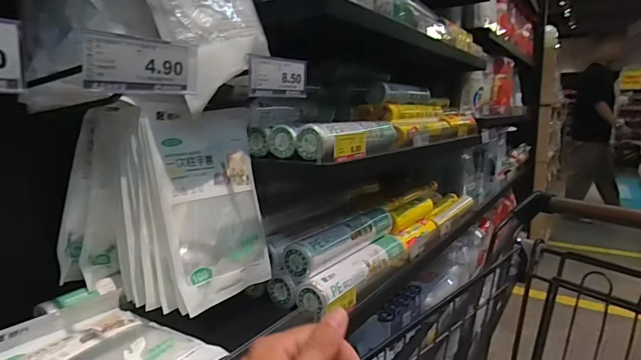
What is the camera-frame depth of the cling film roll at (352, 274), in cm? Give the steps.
Opposite edges: (298, 306), (403, 244)
Physical span across the view ~ 22.2 cm
Apparent span = sqrt((403 - 298)**2 + (306 - 244)**2) = 122 px
Focal length ~ 410 px
Distance = focal length * physical span / apparent span = 410 * 22.2 / 122 = 74.6 cm
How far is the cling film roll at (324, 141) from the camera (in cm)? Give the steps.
Opposite edges: (295, 144), (396, 139)
Physical span across the view ~ 16.9 cm
Apparent span = sqrt((396 - 295)**2 + (144 - 139)**2) = 101 px
Distance = focal length * physical span / apparent span = 410 * 16.9 / 101 = 68.6 cm
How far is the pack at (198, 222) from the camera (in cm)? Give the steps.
Opposite edges: (163, 103), (194, 317)
Physical span across the view ~ 29.2 cm
Apparent span = sqrt((194 - 163)**2 + (317 - 103)**2) = 216 px
Distance = focal length * physical span / apparent span = 410 * 29.2 / 216 = 55.4 cm
